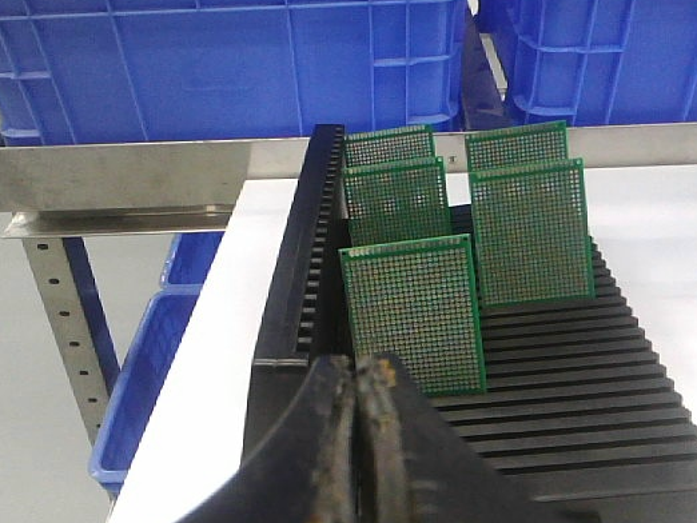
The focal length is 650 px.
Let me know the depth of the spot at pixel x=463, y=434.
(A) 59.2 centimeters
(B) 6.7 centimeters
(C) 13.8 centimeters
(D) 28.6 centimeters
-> D
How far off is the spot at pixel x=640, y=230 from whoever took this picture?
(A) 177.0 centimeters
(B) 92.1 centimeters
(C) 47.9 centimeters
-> C
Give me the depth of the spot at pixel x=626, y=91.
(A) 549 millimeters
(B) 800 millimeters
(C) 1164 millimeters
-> A
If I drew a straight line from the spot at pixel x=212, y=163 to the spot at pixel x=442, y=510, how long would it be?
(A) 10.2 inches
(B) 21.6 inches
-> B
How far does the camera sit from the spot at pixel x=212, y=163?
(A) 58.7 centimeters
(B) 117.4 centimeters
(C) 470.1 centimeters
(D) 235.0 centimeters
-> A
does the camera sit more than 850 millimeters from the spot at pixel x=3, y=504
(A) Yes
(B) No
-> A
